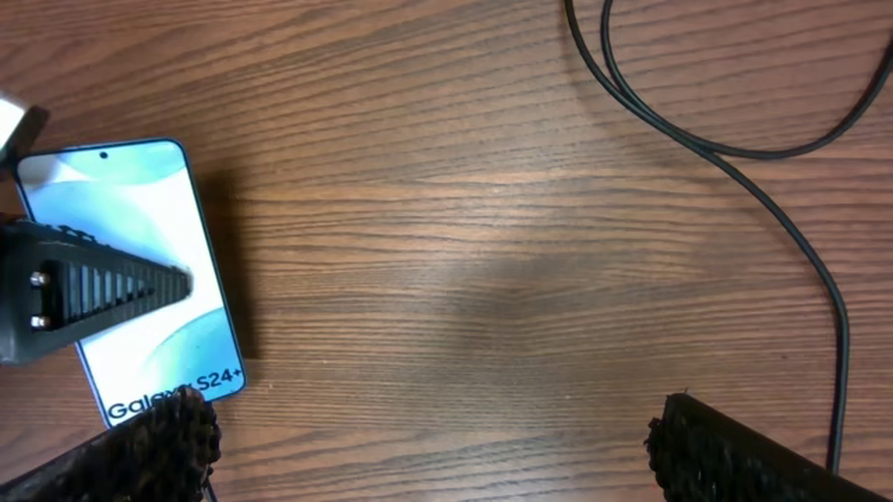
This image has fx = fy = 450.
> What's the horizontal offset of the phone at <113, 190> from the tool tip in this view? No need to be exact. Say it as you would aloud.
one hundred seventy-three millimetres to the left
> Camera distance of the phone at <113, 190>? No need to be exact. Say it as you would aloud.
two hundred thirty-five millimetres
